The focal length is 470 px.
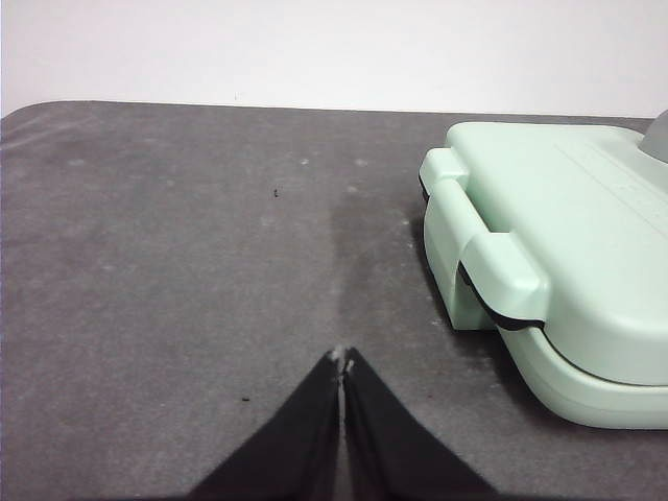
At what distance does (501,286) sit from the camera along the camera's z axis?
230 mm

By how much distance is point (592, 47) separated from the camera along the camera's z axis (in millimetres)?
680

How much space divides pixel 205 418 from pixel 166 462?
2.8 centimetres

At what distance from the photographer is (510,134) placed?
14.50 inches

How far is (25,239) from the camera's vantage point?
373 millimetres

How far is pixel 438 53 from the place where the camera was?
67.1 cm

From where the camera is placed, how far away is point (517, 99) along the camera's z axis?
2.339ft

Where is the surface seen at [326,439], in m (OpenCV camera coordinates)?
(-0.003, 0.037, 0.092)

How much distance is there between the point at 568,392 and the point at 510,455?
0.046 metres

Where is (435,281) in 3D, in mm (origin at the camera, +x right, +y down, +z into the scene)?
(69, 23, 351)

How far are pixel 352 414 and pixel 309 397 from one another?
1.2 centimetres

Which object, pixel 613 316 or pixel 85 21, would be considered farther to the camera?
pixel 85 21

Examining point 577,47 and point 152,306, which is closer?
point 152,306

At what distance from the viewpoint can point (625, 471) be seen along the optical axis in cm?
23.0

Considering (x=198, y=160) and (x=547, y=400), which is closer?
(x=547, y=400)

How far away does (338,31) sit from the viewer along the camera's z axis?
0.647 metres

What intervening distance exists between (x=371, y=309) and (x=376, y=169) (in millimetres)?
239
